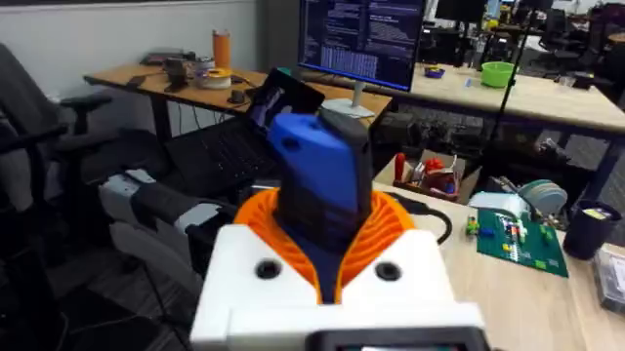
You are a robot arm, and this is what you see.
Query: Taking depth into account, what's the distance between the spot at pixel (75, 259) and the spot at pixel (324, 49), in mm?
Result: 1639 mm
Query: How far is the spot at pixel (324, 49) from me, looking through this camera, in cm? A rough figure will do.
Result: 166 cm
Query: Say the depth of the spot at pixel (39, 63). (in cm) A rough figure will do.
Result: 188 cm
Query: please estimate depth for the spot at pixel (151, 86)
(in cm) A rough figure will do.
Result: 190 cm
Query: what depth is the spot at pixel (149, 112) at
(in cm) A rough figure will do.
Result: 265 cm
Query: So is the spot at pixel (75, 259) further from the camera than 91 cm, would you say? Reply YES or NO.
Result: YES
